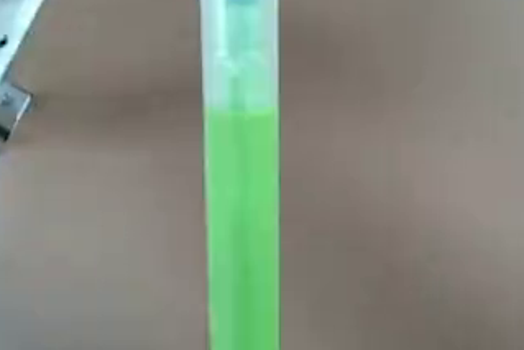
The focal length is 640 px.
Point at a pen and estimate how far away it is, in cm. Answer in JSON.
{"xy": [243, 194], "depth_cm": 12.6}
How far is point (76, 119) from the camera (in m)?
0.56
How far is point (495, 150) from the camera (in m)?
0.51
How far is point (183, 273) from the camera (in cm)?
53.0
